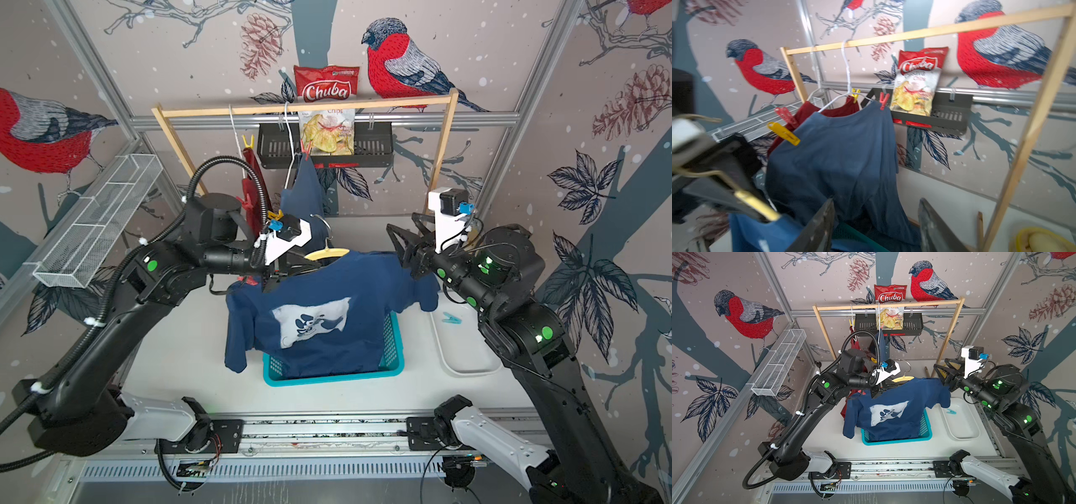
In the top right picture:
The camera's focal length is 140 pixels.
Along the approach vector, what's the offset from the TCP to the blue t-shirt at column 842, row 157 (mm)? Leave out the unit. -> 230
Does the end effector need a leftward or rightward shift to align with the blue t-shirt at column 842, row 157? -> left
